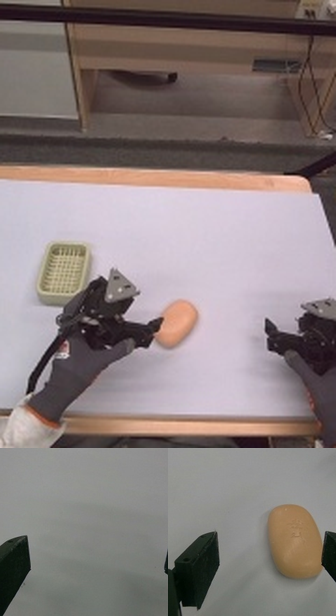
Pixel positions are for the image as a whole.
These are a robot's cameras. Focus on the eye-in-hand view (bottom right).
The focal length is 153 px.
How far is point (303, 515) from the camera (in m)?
0.177
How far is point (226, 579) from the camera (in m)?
0.159
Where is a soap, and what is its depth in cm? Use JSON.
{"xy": [295, 541], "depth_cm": 15.8}
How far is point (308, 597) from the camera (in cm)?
15.3
